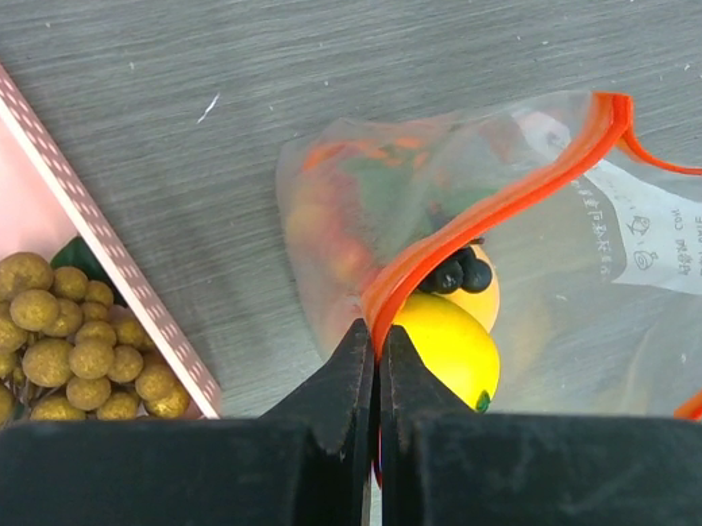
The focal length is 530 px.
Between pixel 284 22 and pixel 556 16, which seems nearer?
pixel 284 22

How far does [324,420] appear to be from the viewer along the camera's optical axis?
0.08 meters

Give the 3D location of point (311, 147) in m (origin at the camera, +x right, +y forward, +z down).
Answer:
(-0.028, 0.377, -0.081)

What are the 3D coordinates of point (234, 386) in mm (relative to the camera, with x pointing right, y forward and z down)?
(-82, 377, 87)

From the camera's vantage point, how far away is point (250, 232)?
0.38 m

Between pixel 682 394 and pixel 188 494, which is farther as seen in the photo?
pixel 682 394

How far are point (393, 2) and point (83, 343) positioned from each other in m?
0.31

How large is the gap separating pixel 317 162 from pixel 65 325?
18.6 centimetres

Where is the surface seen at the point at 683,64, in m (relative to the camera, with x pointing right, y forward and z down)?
(0.272, 0.416, -0.163)

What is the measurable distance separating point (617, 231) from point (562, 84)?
0.409ft

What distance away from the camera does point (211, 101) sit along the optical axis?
0.37m

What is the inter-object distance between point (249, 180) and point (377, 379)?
0.953 ft

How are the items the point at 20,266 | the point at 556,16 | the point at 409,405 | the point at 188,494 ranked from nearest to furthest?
the point at 188,494 → the point at 409,405 → the point at 20,266 → the point at 556,16

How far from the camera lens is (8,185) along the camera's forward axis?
35.3 cm

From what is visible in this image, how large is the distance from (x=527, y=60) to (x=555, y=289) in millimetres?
179

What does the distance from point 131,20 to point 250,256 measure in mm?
176

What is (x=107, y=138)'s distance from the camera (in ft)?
1.19

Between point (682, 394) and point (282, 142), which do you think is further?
point (682, 394)

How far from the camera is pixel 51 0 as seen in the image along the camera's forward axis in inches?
13.99

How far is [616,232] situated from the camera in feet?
1.35

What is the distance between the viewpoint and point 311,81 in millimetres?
378

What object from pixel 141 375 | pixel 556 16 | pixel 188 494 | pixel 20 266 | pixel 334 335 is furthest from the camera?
pixel 556 16

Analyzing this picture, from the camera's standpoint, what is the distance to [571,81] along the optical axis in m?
0.40
